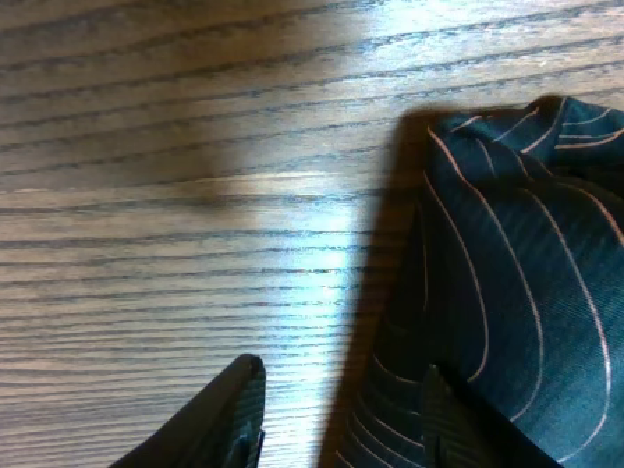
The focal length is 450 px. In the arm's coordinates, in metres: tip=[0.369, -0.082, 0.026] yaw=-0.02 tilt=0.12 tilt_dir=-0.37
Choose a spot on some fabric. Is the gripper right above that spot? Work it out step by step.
Fabric: at (594, 291)
Spot straight below the gripper: (330, 280)
Error right in the picture ≈ 0.048 m
Error up in the picture ≈ 0.023 m (measured in the arm's xy plane; from this camera angle, the point appears below the landing spot)
Picture right, in the arm's axes = (cos(yaw), sin(yaw)) = (cos(-0.02), sin(-0.02)) = (1.000, -0.020)
Picture up, in the arm's axes = (-sin(yaw), cos(yaw)) = (0.020, 1.000)
Move = error right * picture right + error up * picture up = 0.048 * (1.000, -0.020) + 0.023 * (0.020, 1.000) = (0.048, 0.022) m
Target = tip + move = (0.369, -0.082) + (0.048, 0.022) = (0.417, -0.060) m
Length of the move = sqrt(0.048^2 + 0.022^2) = 0.053 m
Lined up (within 0.02 m)? 0.053 >= 0.02, so no
